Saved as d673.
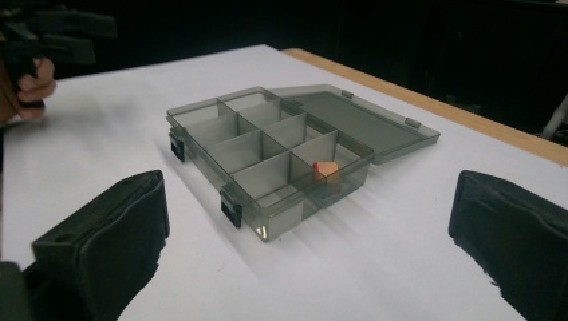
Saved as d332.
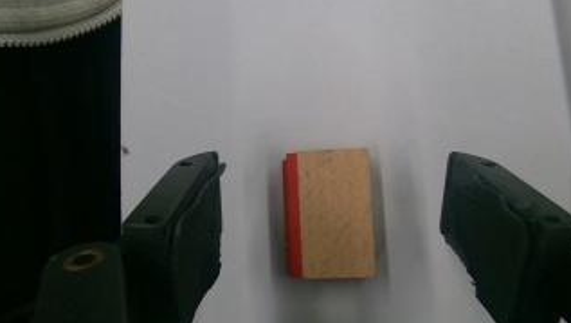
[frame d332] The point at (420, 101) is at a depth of 4.8 inches.
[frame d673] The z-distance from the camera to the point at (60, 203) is 10.5 inches.
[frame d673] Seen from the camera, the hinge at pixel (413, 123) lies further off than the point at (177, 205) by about 4.5 inches.
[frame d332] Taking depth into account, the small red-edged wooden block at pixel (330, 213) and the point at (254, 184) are 1.2 inches apart.
